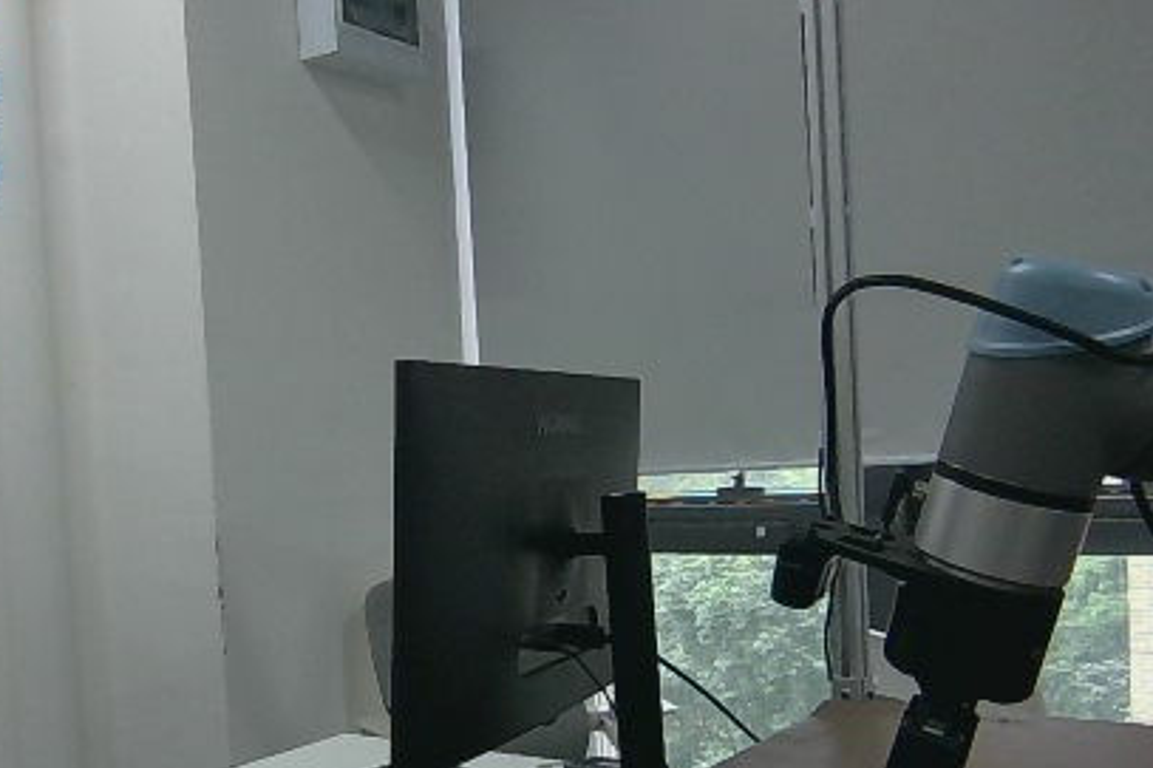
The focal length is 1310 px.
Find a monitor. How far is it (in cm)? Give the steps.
Position in the image: (525, 568)
Edges: (526, 369), (526, 732)
Span in pixels = 732 − 369 = 363 px
True span ≈ 31.4 cm
Distance = focal length × true span ÷ span in pixels = 1310 × 31.4 ÷ 363 = 113.3 cm
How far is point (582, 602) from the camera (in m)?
1.24
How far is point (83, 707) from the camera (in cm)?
254.1
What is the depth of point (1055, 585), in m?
0.61
